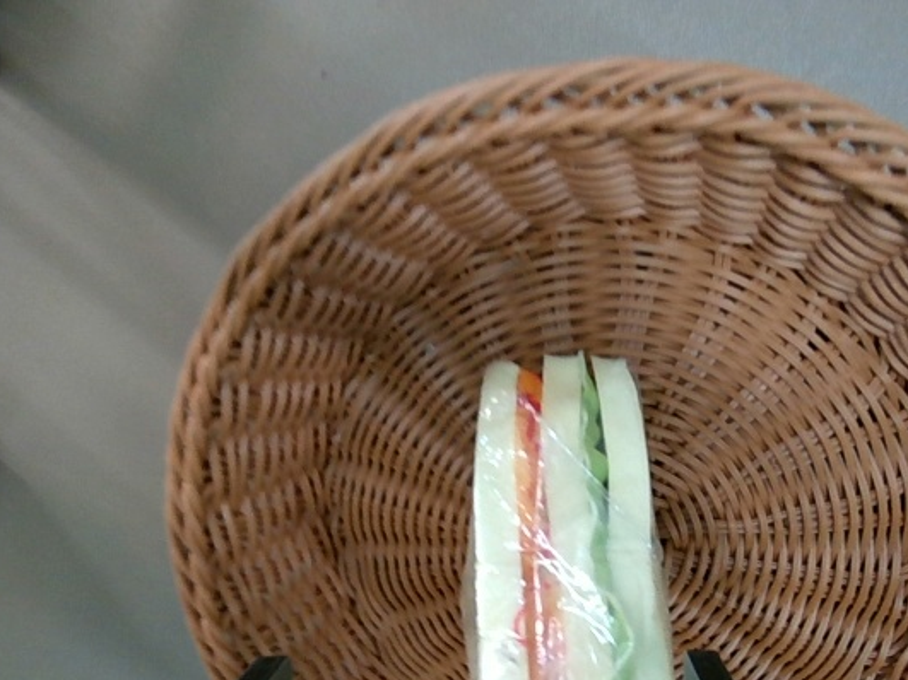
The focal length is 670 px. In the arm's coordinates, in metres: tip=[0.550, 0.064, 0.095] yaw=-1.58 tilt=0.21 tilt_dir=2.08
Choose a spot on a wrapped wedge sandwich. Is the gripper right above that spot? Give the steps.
Wrapped wedge sandwich: at (571, 598)
Where the gripper would land: (495, 606)
Gap right in the image ≈ 0.020 m
Gap up in the image ≈ 0.002 m
Image right, in the arm's axes = (cos(yaw), sin(yaw)) = (cos(-1.58), sin(-1.58)) = (-0.009, -1.000)
Image up, in the arm's axes = (-sin(yaw), cos(yaw)) = (1.000, -0.009)
Move = gap right × image right + gap up × image up = 0.020 × (-0.009, -1.000) + 0.002 × (1.000, -0.009) = (0.002, -0.020) m
New position = tip + move = (0.550, 0.064) + (0.002, -0.020) = (0.552, 0.044) m
Distance to move = √(0.002² + (-0.020)²) = 0.02010 m
Lined up (within 0.02 m)? 0.02010 ≥ 0.02, so no
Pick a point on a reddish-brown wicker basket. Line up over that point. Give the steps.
Reddish-brown wicker basket: at (835, 393)
Where the gripper would land: (495, 606)
Gap right in the image ≈ 0.100 m
Gap up in the image ≈ 0.043 m
Image right, in the arm's axes = (cos(yaw), sin(yaw)) = (cos(-1.58), sin(-1.58)) = (-0.009, -1.000)
Image up, in the arm's axes = (-sin(yaw), cos(yaw)) = (1.000, -0.009)
Move = gap right × image right + gap up × image up = 0.100 × (-0.009, -1.000) + 0.043 × (1.000, -0.009) = (0.042, -0.100) m
New position = tip + move = (0.550, 0.064) + (0.042, -0.100) = (0.592, -0.036) m
Distance to move = √(0.042² + (-0.100)²) = 0.108 m
Lined up to begin with (within 0.02 m)? 0.108 ≥ 0.02, so no
